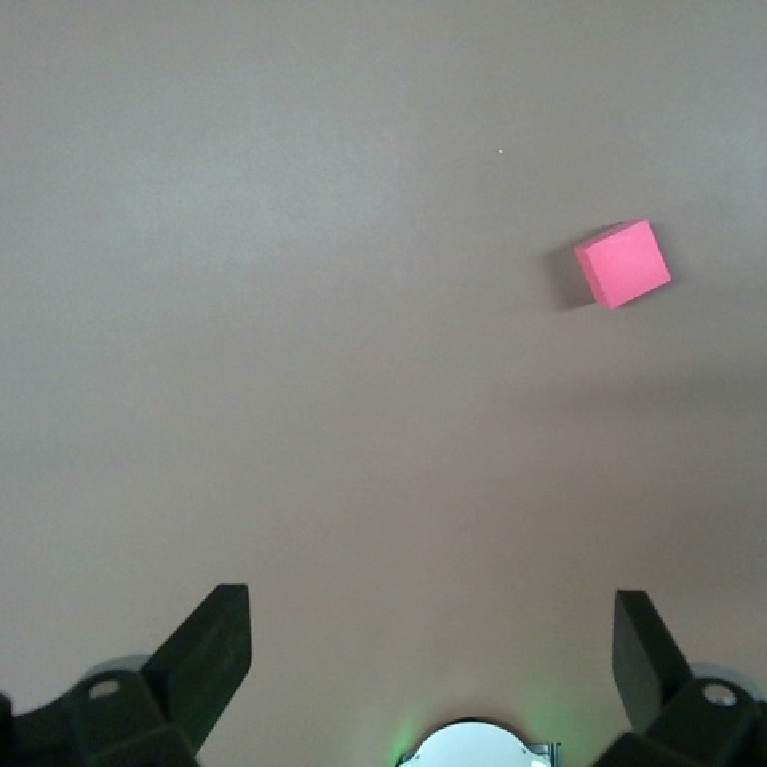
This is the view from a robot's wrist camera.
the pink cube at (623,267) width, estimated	2.5 inches
